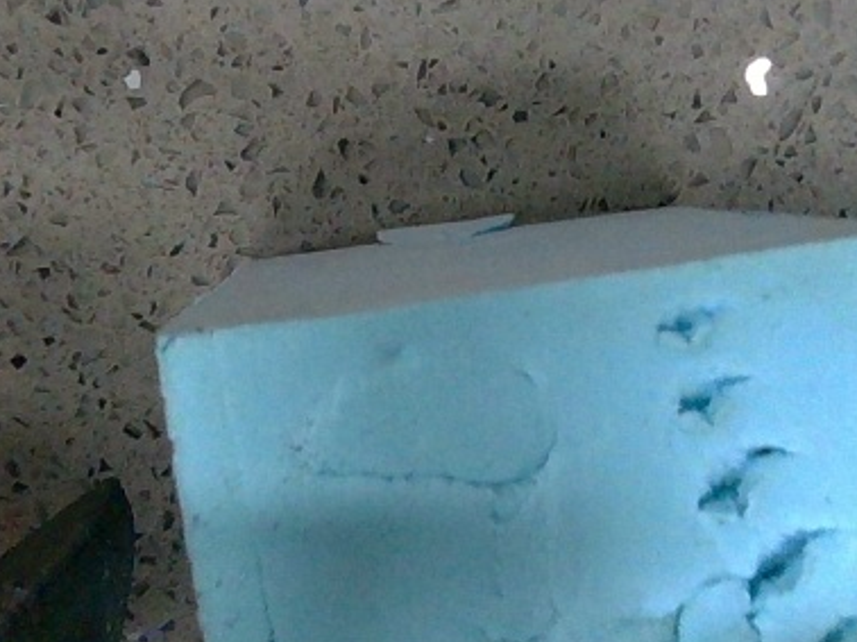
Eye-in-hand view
To aim the arm at the block seen at 565,509, jog it one millimetre right and twenty-two millimetres up.
